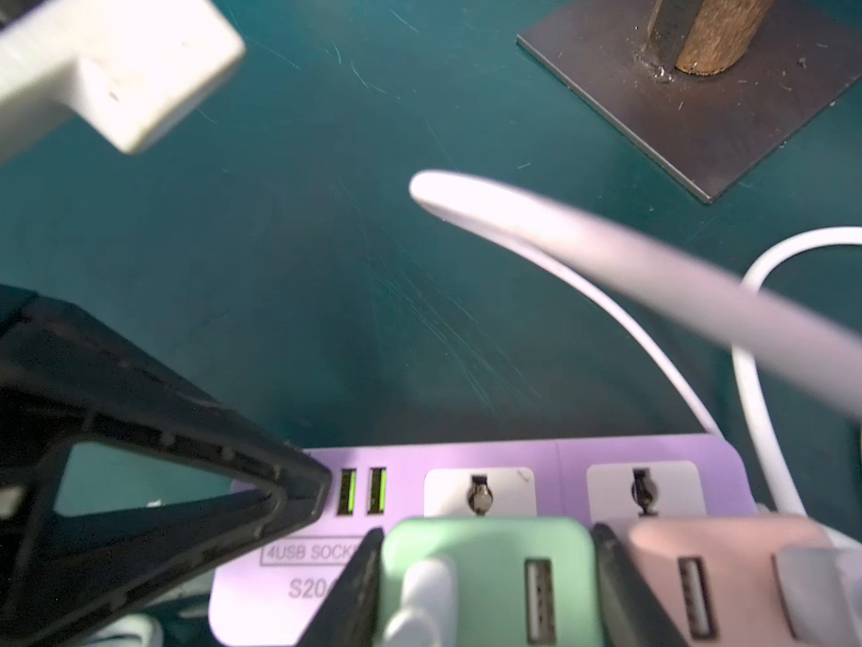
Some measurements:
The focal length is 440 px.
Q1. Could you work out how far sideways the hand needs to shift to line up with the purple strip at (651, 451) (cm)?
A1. 5.0 cm to the right

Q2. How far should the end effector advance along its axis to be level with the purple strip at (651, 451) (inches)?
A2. 1.8 in

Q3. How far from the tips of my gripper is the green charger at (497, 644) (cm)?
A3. 1.6 cm

